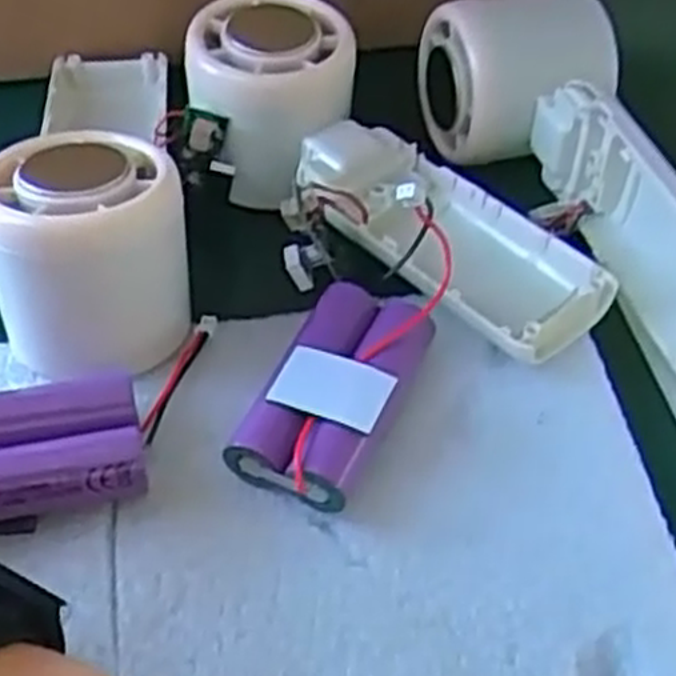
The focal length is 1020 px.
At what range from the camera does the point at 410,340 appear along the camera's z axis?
0.948 ft

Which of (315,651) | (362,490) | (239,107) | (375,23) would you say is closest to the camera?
(315,651)

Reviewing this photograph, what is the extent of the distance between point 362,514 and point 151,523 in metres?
0.056

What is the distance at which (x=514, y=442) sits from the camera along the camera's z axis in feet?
0.944

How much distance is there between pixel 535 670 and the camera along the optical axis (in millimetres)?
245

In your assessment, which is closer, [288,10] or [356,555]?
[356,555]

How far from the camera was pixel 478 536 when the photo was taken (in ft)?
0.885

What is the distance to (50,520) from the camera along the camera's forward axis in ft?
0.848

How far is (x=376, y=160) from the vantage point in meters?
0.337

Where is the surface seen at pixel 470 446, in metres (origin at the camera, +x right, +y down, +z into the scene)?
(0.037, 0.031, 0.286)

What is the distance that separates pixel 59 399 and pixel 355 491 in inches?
3.25

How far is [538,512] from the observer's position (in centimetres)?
27.3

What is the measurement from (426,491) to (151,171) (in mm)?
117

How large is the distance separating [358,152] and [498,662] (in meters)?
0.173

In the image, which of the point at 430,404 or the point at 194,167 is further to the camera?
the point at 194,167

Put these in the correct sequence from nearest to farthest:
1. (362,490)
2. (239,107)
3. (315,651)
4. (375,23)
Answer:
(315,651), (362,490), (239,107), (375,23)

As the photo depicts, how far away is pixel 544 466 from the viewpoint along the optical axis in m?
0.283

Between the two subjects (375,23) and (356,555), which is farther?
(375,23)

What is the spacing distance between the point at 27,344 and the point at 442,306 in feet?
0.398

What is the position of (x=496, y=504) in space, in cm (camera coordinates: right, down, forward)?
(4.3, 4.5, 27.5)

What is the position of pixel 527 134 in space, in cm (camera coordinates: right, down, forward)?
(6.7, -7.2, 36.5)

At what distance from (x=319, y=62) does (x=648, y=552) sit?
18.5 centimetres

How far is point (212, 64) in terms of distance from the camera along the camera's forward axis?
333mm
